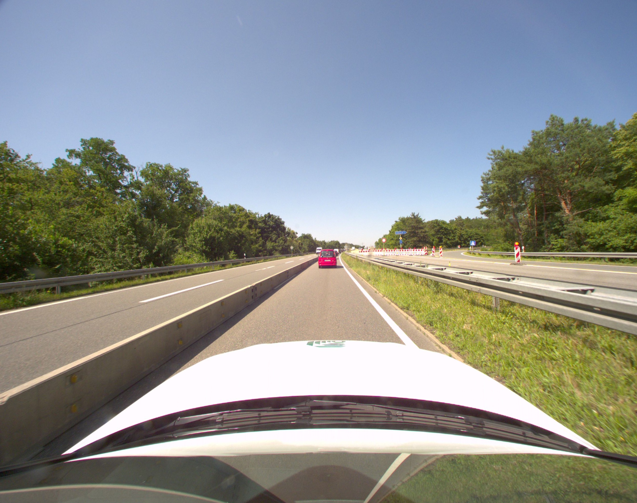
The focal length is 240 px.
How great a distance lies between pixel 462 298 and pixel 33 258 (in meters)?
15.3

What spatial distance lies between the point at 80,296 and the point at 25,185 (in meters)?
16.4

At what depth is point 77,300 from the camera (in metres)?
8.33

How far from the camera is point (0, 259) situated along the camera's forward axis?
833 cm

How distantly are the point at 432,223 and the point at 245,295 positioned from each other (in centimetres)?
8158

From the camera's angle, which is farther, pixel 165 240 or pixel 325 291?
pixel 165 240

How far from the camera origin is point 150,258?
1815 centimetres

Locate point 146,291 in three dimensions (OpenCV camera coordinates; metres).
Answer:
(-7.35, 1.69, 9.93)

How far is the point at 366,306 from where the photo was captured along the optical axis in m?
6.42

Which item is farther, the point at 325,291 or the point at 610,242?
the point at 610,242

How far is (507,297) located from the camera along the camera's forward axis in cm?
378

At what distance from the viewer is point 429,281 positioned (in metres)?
6.70

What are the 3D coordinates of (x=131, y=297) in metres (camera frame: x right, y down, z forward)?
(-6.81, 1.66, 8.50)

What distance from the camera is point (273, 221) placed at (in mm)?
69648

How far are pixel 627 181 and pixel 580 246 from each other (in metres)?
6.74

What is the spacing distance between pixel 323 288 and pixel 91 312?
7030mm

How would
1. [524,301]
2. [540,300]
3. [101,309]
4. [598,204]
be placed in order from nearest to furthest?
[540,300], [524,301], [101,309], [598,204]

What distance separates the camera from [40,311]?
21.8 ft

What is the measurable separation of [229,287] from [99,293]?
491 centimetres

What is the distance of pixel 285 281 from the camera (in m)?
12.1

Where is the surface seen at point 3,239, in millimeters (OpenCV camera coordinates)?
(-12447, -396, 9283)

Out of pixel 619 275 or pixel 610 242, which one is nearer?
pixel 619 275

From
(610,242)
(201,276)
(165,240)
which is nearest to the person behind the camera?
(201,276)
